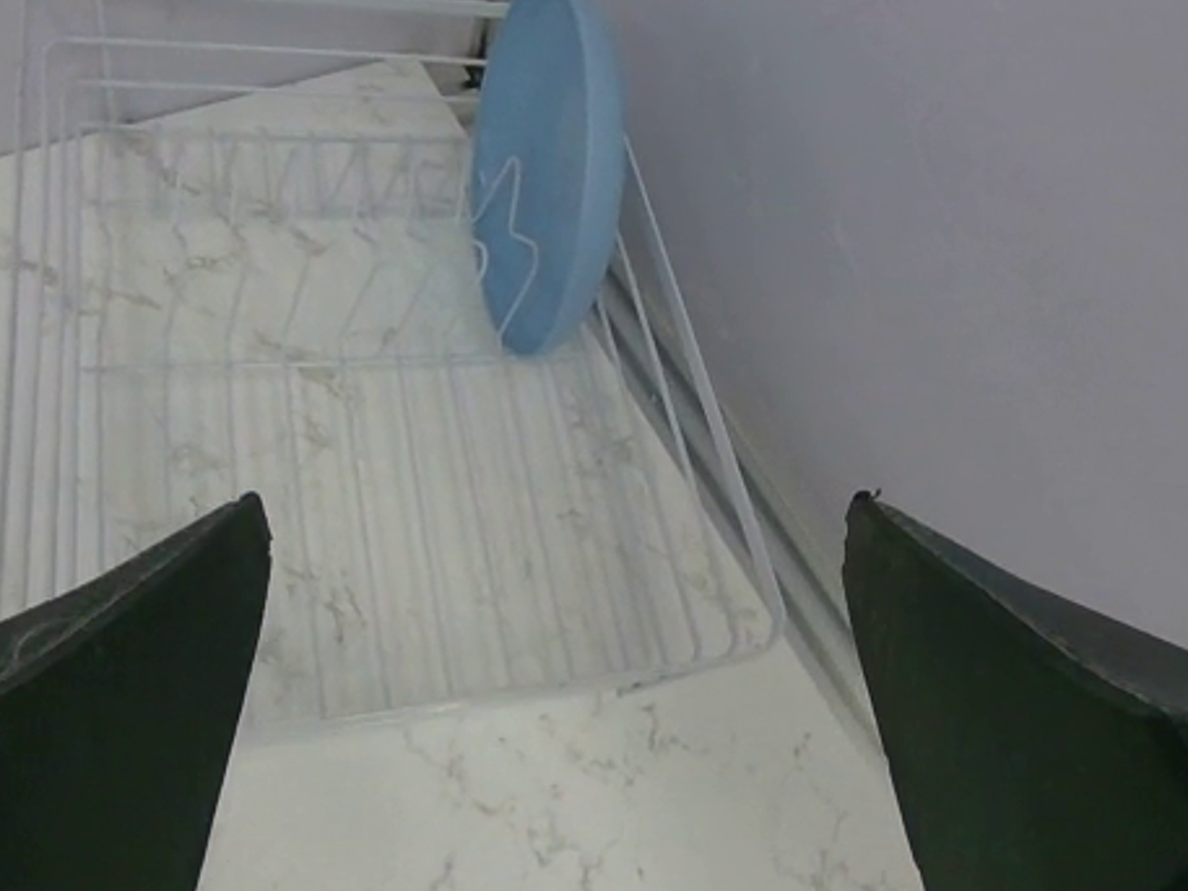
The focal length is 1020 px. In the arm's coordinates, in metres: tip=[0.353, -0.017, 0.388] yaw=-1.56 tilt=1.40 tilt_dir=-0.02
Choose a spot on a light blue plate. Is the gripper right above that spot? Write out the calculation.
Light blue plate: pixel (549, 154)
Spot straight below the gripper: (409, 836)
Gap right in the image ≈ 0.044 m
Gap up in the image ≈ 0.321 m
Image right, in the arm's axes = (cos(yaw), sin(yaw)) = (cos(-1.56), sin(-1.56)) = (0.011, -1.000)
Image up, in the arm's axes = (-sin(yaw), cos(yaw)) = (1.000, 0.011)
Move = gap right · image right + gap up · image up = 0.044 · (0.011, -1.000) + 0.321 · (1.000, 0.011) = (0.321, -0.040) m
Goal = tip + move = (0.353, -0.017) + (0.321, -0.040) = (0.674, -0.057) m
Length of the move = √(0.321² + (-0.040)²) = 0.323 m
Lined up (within 0.02 m)? 0.323 ≥ 0.02, so no
